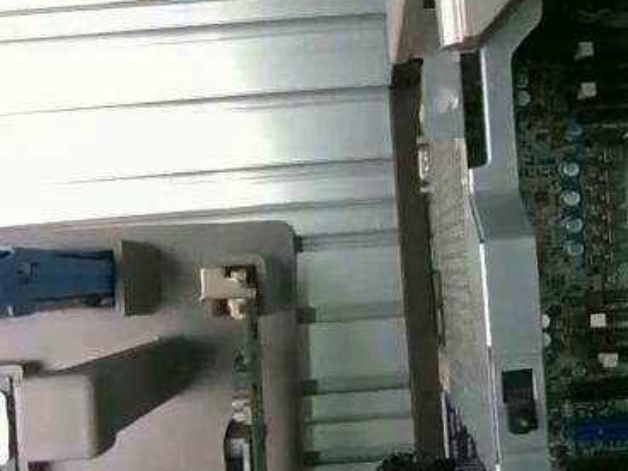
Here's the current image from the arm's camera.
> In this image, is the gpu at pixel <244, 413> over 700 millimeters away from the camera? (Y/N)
N.
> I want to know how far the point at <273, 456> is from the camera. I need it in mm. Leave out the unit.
368
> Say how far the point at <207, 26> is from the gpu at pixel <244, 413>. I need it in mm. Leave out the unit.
212
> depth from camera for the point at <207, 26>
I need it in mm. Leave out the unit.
381
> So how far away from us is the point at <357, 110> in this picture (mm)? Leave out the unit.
370
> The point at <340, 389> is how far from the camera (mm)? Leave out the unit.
366
